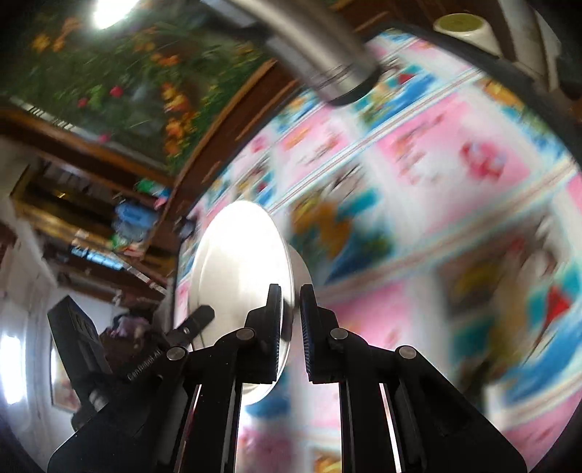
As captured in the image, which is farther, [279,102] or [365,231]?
[279,102]

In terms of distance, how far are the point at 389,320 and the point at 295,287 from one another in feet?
0.332

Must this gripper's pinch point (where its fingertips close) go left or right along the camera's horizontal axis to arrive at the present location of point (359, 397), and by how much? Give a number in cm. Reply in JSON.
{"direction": "right", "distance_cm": 1.8}

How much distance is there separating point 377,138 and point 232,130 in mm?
1067

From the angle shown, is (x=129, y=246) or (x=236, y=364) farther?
(x=129, y=246)

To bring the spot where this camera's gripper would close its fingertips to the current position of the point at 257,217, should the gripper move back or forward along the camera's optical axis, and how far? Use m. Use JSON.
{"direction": "forward", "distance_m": 0.038}

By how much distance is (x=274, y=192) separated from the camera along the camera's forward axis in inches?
13.90

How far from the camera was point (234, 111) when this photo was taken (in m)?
1.003

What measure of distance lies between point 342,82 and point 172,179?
1422 millimetres

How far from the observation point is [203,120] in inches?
42.01

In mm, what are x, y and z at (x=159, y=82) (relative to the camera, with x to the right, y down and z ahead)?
(-664, -809, 810)

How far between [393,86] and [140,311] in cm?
468.0

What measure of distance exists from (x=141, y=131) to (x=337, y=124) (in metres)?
1.315

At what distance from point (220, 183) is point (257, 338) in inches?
21.14

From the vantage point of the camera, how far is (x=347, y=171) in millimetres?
251

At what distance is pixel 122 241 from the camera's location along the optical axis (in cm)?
163.8

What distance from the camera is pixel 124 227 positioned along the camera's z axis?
1527 mm

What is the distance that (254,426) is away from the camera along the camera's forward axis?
221 mm

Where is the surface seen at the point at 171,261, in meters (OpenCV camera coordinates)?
(-1.185, 0.238, 2.072)

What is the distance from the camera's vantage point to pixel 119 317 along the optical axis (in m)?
3.427

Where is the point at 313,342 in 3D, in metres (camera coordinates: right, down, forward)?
(0.009, 0.038, 0.076)

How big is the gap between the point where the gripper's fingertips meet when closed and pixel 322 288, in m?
0.105

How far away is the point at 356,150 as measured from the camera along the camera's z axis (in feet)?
0.818

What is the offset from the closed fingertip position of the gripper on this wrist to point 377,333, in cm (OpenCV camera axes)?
(7.5, 4.5, 3.9)

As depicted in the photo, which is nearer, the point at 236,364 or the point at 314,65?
the point at 236,364

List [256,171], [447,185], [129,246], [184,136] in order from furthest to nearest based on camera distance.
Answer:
[129,246] > [184,136] > [256,171] > [447,185]

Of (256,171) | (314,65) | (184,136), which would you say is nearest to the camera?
(314,65)
